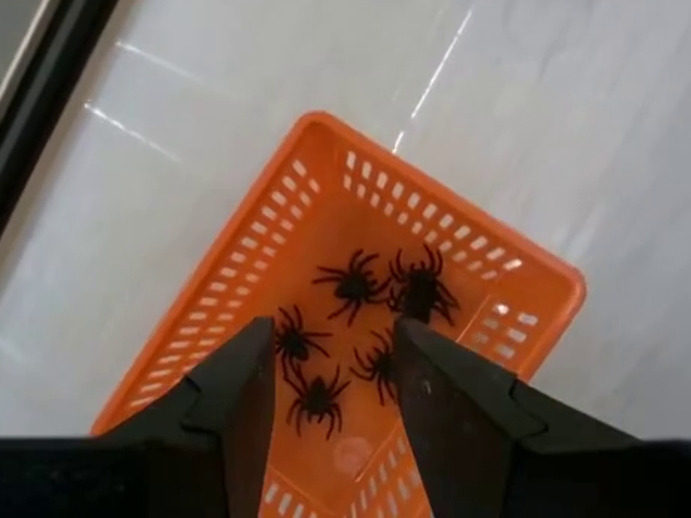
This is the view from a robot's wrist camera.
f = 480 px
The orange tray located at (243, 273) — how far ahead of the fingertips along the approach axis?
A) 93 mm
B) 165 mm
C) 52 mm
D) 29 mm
A
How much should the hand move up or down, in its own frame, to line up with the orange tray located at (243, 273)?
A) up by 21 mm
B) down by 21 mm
B
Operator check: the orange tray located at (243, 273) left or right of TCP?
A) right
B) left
B
